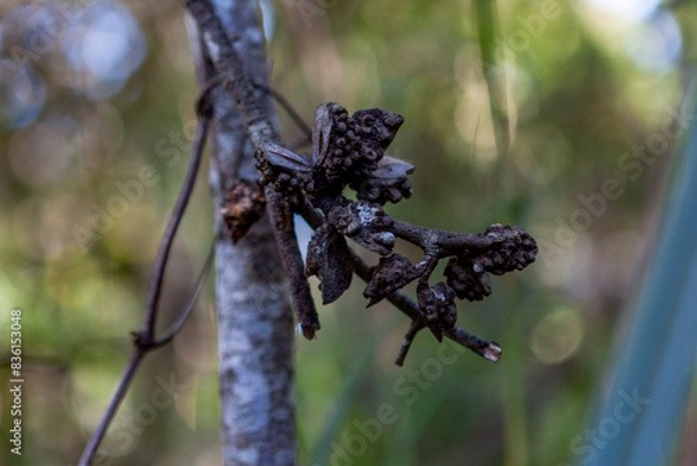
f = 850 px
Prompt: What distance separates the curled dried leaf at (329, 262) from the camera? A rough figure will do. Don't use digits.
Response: one hundred ninety millimetres

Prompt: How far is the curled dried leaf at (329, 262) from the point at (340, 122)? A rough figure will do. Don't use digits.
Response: thirty-one millimetres

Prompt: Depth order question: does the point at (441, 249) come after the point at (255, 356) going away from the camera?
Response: nope

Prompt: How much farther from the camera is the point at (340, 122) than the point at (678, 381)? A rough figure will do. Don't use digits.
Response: thirty-six millimetres

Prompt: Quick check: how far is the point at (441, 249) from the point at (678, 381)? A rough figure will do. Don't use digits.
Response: fifty-five millimetres

